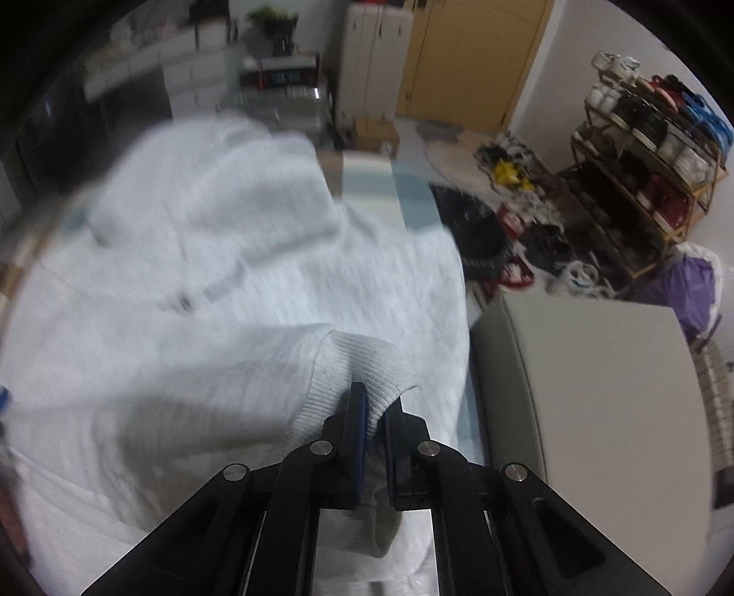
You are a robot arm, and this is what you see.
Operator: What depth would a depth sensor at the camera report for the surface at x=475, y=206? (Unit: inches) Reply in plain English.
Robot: Depth: 22.0 in.
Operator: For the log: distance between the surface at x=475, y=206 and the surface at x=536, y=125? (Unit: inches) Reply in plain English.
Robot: Just about 56.6 in.
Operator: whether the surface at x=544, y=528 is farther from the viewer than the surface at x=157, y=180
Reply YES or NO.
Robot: NO.
